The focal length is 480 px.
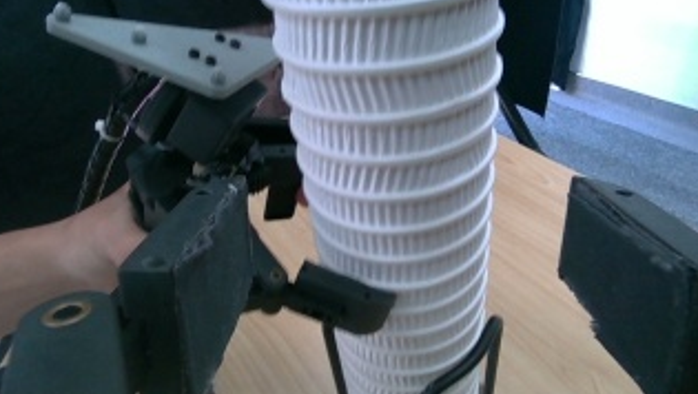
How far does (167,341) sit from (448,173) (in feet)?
0.380

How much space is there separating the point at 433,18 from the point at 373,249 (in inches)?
3.39

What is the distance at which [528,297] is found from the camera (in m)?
0.409

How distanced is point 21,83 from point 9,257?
103.9cm

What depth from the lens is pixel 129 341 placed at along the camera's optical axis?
0.217ft

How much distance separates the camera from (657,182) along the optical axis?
1.456 metres

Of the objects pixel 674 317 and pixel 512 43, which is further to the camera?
pixel 512 43

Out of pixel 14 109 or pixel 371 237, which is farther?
pixel 14 109

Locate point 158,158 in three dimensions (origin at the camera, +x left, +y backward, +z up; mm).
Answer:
(81, -208, 17)

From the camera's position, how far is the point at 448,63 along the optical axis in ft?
0.462

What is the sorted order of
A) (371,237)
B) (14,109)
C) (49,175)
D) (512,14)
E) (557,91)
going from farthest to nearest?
(557,91), (512,14), (49,175), (14,109), (371,237)

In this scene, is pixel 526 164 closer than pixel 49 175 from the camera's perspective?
Yes

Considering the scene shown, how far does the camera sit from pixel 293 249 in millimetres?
497

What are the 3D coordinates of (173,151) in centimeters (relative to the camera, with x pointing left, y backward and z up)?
(7.5, -20.9, 2.0)

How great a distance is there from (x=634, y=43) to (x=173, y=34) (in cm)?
185.1

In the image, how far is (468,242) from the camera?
186mm

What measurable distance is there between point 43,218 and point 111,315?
4.628 feet

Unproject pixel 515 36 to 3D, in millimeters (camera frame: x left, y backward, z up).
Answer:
(-540, -1522, 521)

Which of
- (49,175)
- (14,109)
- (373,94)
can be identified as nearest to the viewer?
(373,94)

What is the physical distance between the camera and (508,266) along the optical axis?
0.439 m

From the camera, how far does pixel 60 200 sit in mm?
1261

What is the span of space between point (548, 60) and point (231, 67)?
59.55 inches

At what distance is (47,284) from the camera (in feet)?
0.844
